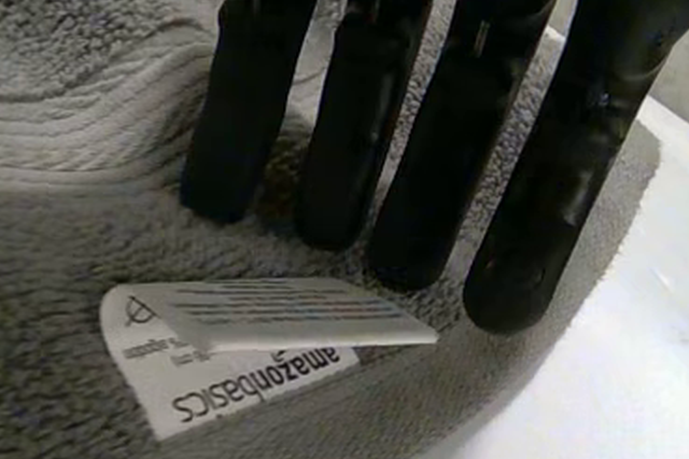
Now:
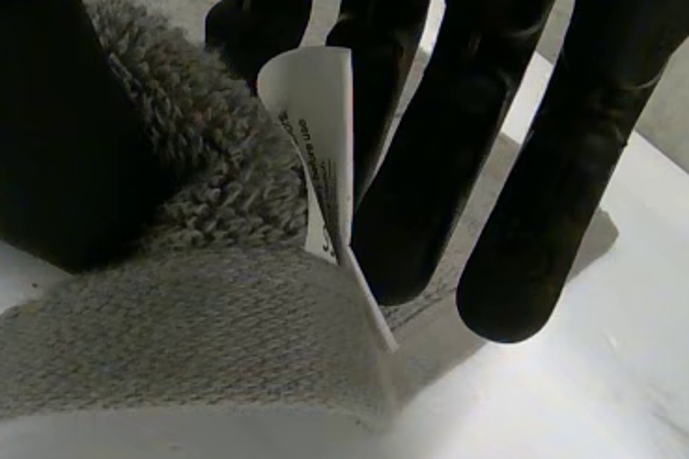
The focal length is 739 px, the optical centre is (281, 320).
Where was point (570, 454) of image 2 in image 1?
[647, 405]
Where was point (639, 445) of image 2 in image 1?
out of view
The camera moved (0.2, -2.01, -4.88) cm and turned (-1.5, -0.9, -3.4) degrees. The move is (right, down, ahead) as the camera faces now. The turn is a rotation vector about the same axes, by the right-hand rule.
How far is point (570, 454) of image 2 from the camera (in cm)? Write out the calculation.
In image 1: (647, 405)
Lens distortion: small
Without the rotation = (647, 405) rotated by (1.5, 0.9, 3.4) degrees = (655, 408)
Parallax in x = 655 - 570 = 85 px
Pixels from centre = 655 - 281 = 374 px
Depth = (focal length · move right - pixels from centre · move ahead) / parallax = (739 · 0.2 - 374 · (-4.88)) / 85 = (147.8 - (-1825.12)) / 85 = 1972.92 / 85 = 23.2 cm
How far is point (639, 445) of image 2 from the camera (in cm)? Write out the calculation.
In image 1: out of view, so can't triangulate
Depth ≈ 25.2 cm
